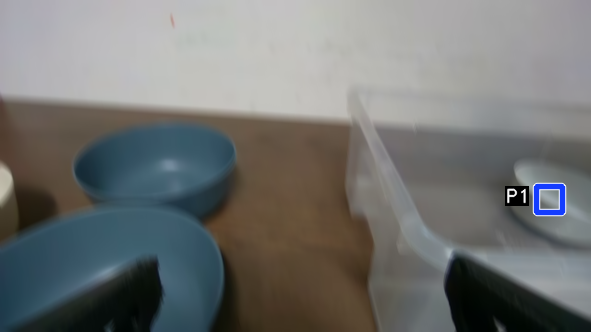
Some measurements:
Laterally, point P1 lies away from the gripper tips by 303 millimeters to the right.
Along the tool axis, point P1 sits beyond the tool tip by 233 millimeters.
